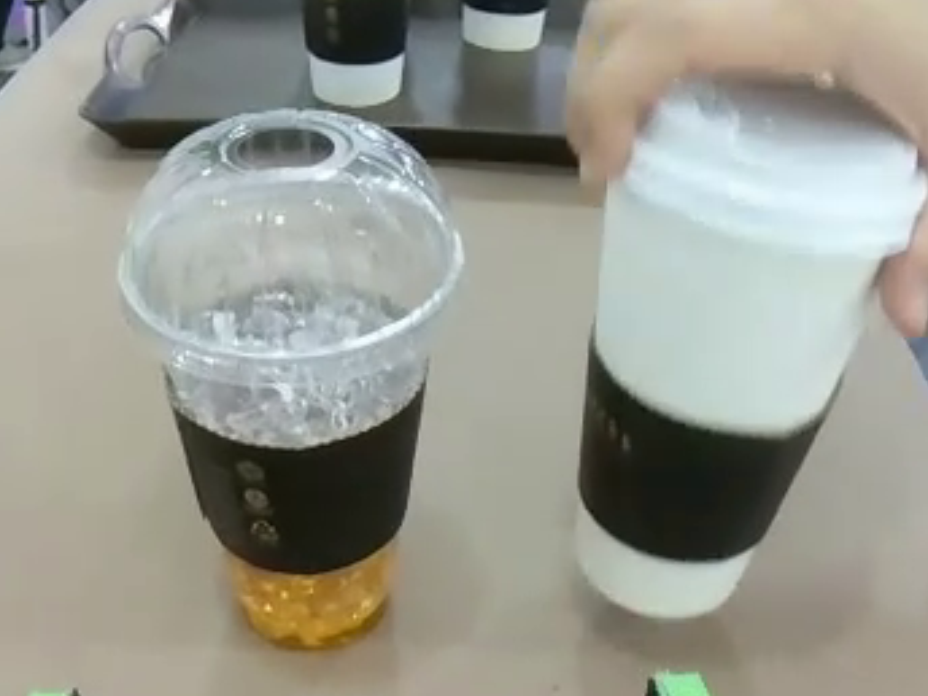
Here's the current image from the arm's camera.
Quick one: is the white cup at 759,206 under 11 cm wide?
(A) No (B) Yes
B
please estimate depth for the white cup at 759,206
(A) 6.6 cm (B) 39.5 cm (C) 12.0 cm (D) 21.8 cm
D
